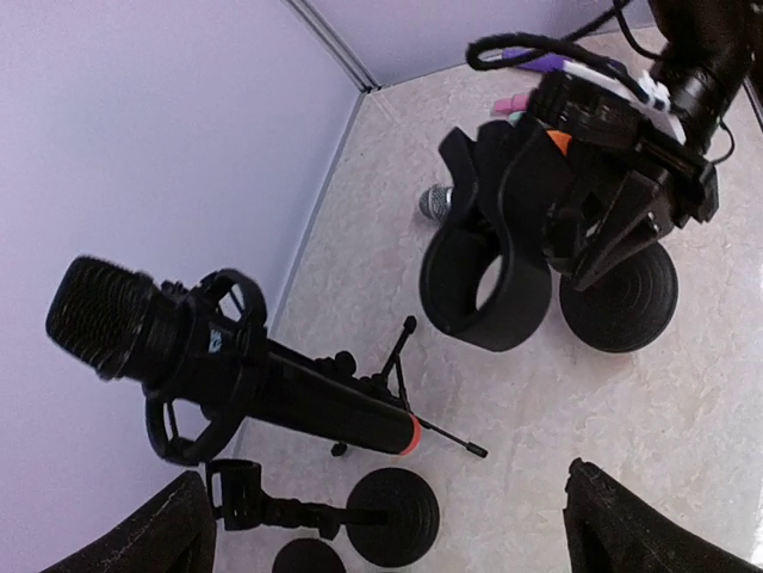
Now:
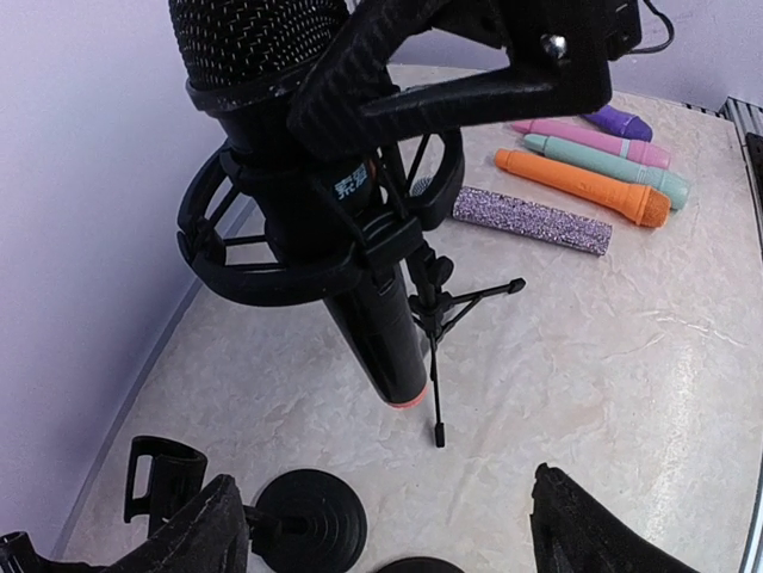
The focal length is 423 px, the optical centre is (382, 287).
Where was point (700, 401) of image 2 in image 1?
[731, 321]
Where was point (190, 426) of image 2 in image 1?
[287, 456]
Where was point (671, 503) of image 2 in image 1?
[719, 432]
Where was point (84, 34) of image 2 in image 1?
[103, 171]
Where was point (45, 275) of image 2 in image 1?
hidden
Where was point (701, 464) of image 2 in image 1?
[745, 386]
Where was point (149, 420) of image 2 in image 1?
[255, 460]
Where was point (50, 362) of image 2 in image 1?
hidden
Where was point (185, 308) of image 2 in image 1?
hidden
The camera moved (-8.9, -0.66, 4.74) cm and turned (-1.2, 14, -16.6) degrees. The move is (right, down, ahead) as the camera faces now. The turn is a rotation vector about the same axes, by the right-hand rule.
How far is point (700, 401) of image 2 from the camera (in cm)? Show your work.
Match in image 1: (731, 321)
Lens distortion: too large to triangulate
Depth by eye ≈ 32.6 cm
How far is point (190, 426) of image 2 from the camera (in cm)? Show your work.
Match in image 1: (287, 456)
Lens distortion: too large to triangulate
Depth by eye ≈ 43.4 cm
